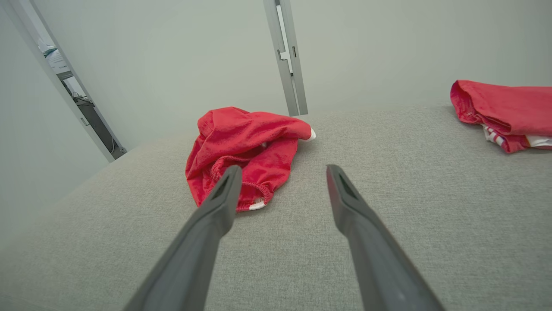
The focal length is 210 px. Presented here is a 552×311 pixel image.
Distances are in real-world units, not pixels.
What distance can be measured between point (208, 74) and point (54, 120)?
0.621m

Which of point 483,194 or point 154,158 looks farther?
point 154,158

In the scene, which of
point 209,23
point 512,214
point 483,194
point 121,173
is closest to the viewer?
point 512,214

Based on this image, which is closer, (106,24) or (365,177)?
(365,177)

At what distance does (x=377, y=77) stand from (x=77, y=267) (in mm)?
878

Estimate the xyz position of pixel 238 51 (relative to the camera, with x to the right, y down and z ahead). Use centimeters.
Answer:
(-14.1, -38.2, 78.6)

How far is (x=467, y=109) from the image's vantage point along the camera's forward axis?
337mm

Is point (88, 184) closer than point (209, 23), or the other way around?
point (88, 184)

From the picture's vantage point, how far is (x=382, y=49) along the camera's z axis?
0.682 meters

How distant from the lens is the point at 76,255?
0.305 meters

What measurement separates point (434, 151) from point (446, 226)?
12.3 centimetres

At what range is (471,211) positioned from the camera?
206mm

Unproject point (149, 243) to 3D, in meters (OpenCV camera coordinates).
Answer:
(-0.170, 0.119, 0.282)

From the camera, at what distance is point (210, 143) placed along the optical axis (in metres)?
0.285

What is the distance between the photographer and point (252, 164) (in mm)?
297

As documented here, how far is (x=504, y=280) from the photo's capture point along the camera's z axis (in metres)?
0.157

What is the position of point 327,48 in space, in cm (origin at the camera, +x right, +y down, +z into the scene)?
(17.2, -35.8, 71.5)

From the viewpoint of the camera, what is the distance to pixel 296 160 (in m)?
0.345

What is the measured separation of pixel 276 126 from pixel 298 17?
55.1 cm

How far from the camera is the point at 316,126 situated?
437mm

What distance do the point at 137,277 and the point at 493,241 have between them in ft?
1.221

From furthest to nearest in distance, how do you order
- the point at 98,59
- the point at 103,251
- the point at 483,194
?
the point at 98,59 → the point at 103,251 → the point at 483,194

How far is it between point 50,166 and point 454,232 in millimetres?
1175
